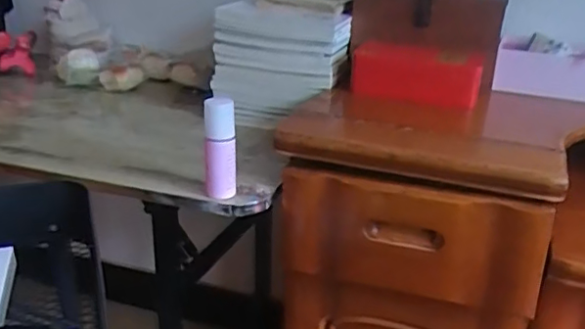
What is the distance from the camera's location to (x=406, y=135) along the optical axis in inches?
30.93

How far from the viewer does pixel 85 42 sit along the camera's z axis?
4.218 ft

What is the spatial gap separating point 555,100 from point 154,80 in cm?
84.3

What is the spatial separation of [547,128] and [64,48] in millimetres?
1009

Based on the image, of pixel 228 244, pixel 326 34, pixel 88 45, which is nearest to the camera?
pixel 326 34

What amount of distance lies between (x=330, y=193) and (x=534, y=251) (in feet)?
0.876

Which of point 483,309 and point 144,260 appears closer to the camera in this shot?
point 483,309

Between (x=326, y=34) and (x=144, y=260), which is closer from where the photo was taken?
(x=326, y=34)

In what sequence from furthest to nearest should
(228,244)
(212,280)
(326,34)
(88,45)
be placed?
(212,280), (88,45), (228,244), (326,34)

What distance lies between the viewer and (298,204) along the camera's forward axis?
0.809 metres

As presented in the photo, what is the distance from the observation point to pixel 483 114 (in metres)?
1.106

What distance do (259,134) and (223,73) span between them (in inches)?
5.05

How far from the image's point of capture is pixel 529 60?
106.7 cm

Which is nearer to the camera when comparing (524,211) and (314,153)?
(524,211)

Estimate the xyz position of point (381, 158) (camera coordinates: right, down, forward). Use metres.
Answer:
(0.115, -0.008, 0.756)

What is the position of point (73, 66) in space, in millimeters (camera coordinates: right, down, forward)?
(-472, -212, 1273)

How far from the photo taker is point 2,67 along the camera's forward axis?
1305 millimetres

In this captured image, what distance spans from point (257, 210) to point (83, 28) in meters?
0.739

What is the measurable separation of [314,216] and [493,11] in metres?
0.556

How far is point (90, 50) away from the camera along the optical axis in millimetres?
1297

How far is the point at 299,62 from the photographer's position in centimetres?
100.4

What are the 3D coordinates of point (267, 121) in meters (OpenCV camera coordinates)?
(-0.046, -0.078, 1.071)

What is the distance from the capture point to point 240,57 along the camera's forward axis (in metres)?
1.027
